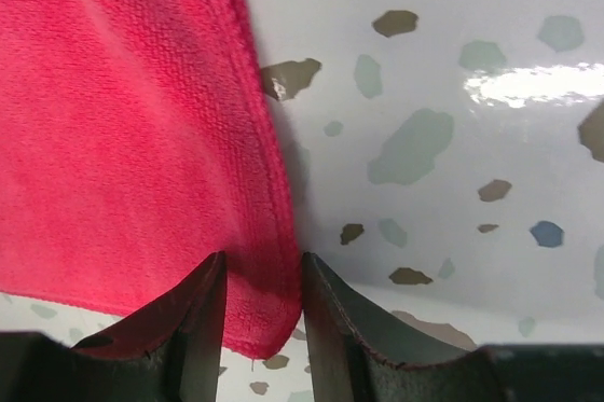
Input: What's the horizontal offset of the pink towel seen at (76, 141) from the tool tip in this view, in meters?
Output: left 0.066
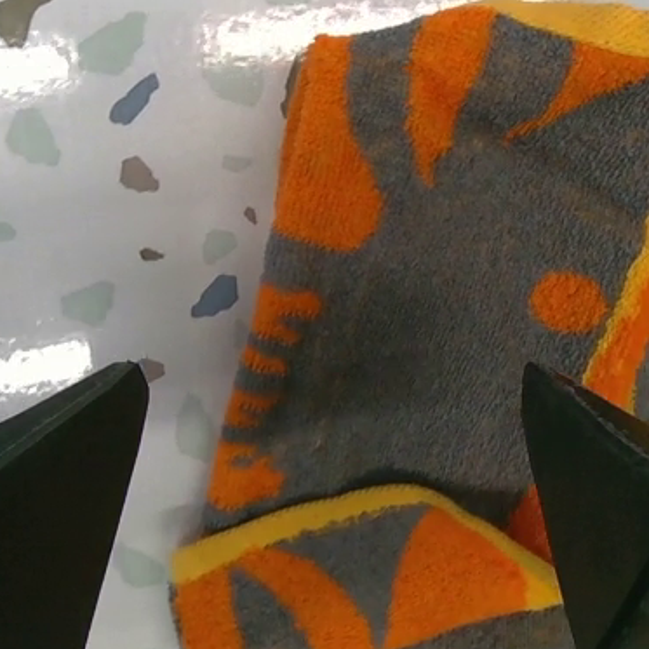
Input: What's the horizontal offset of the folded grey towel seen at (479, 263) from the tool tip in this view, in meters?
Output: right 0.039
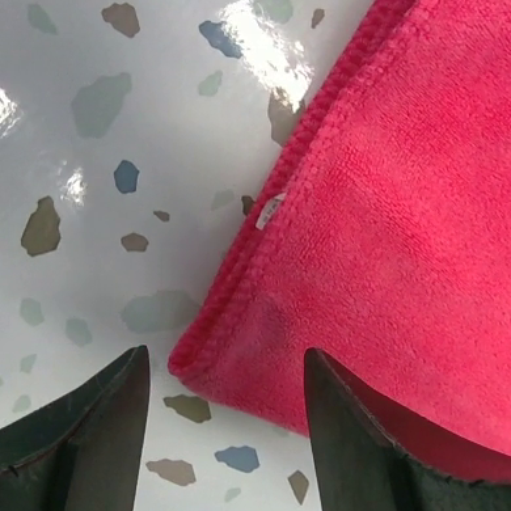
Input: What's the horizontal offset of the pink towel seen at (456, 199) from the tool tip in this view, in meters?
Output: right 0.070
